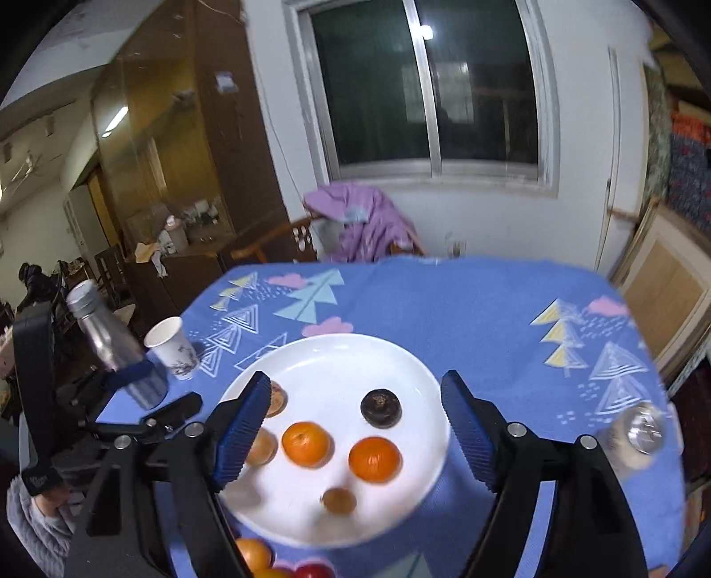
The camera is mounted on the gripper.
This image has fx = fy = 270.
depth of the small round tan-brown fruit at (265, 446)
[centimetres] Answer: 24.3 cm, roughly.
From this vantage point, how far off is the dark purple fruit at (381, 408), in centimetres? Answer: Looks like 26.4 cm.
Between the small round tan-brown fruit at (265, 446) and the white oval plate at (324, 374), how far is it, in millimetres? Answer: Around 122 mm, point to point.
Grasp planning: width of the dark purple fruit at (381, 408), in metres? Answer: 0.040 m, roughly.
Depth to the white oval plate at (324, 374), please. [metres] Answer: I'd estimate 0.337 m.
